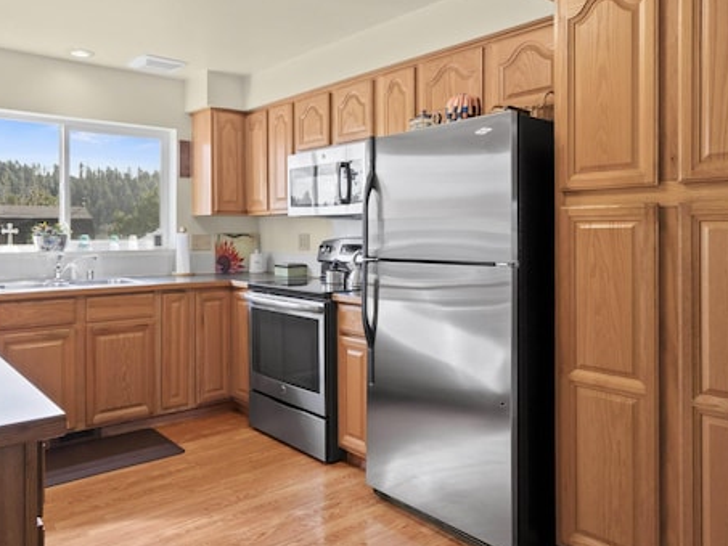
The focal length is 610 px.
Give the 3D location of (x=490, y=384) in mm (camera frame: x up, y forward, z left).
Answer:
(-407, 2299, -459)

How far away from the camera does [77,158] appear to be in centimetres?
404

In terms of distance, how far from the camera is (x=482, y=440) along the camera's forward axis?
234 centimetres

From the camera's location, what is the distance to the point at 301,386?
3.33 metres

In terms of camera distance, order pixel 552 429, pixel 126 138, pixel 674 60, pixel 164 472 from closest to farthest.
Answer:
pixel 674 60, pixel 552 429, pixel 164 472, pixel 126 138

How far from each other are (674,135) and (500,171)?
21.2 inches

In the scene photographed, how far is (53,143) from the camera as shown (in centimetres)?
393

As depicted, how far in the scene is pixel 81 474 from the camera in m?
2.98

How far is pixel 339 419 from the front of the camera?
3.18 metres

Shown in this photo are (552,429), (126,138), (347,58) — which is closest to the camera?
(552,429)

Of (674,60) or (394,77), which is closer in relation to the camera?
(674,60)

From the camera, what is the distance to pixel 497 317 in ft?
7.43

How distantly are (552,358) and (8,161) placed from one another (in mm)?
3448

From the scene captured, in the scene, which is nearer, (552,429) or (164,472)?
(552,429)

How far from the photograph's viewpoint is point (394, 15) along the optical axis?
3.22m

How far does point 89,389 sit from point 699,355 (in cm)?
302

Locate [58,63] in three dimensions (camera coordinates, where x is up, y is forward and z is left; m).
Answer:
(1.37, 3.82, 2.00)

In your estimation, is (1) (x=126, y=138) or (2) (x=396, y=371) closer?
(2) (x=396, y=371)

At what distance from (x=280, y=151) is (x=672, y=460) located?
2.95 metres

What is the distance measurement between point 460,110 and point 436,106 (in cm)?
32

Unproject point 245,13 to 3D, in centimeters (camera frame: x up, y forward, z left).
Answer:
(136, 313, 62)

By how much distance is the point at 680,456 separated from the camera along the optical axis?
6.52 feet

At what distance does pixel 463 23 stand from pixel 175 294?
2.27 metres
